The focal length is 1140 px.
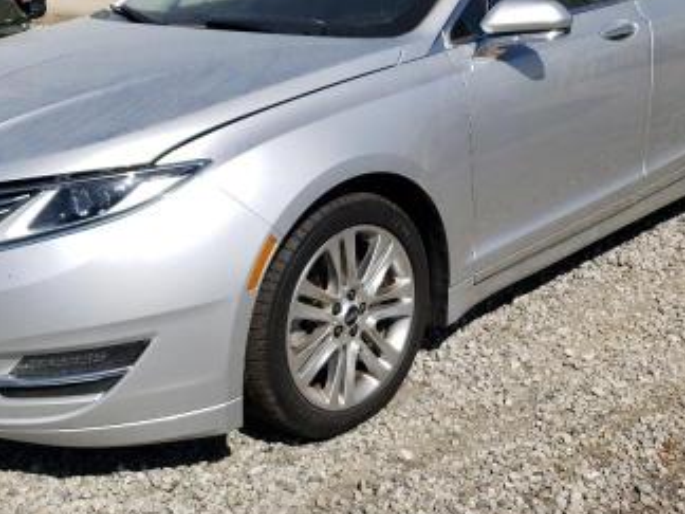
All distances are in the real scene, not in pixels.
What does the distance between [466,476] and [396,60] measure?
1.24 metres

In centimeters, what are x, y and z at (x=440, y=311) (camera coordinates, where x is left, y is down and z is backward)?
(-32, 18, -368)

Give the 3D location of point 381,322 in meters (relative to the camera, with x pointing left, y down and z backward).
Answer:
(-0.12, 0.20, -3.50)

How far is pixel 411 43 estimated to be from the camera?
3.51 meters

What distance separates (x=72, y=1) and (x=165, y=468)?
11882mm

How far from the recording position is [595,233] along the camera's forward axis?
14.3 feet

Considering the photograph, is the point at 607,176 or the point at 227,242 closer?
the point at 227,242

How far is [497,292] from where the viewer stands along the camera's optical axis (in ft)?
13.7

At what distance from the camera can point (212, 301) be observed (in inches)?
115

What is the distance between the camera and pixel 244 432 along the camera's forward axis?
3.48 metres

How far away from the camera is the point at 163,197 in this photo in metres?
2.86

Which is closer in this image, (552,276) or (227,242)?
(227,242)

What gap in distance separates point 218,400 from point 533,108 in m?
1.50

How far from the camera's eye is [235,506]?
10.3 ft

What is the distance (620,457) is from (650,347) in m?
0.82

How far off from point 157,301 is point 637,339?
1951 mm

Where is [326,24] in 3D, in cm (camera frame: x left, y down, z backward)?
(5, -76, -370)

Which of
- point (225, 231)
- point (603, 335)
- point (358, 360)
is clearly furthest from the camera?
point (603, 335)

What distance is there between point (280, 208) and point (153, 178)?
33cm

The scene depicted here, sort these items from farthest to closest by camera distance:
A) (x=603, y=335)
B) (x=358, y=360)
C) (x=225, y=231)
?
(x=603, y=335) → (x=358, y=360) → (x=225, y=231)

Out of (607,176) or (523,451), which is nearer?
(523,451)

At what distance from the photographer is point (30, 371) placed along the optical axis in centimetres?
294

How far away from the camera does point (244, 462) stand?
3.34 metres
